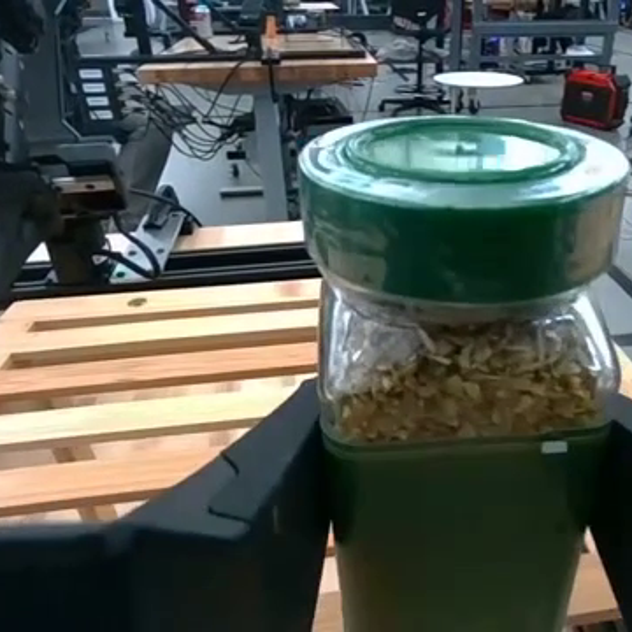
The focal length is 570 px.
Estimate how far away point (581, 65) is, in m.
3.87
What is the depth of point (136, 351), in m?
0.23
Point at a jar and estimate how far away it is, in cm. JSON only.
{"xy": [462, 204], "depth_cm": 6.2}
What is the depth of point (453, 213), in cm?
6.2
